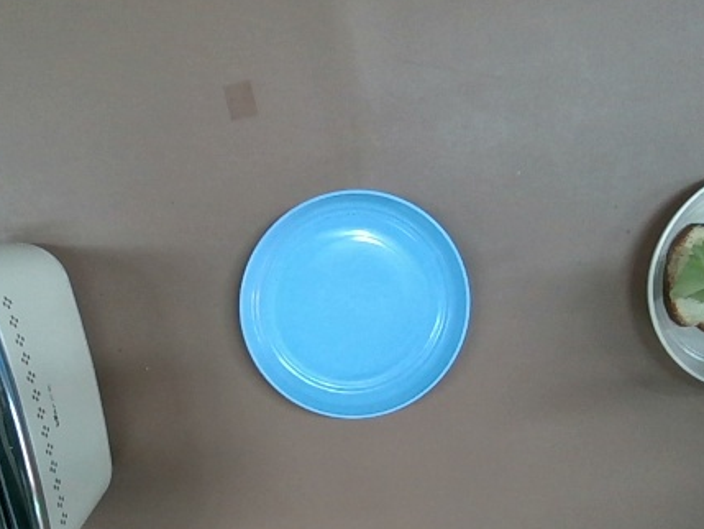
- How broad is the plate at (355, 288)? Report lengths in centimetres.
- About 20.0 centimetres, judging by the image.
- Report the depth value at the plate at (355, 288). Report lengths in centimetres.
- It's roughly 56.2 centimetres from the lens.
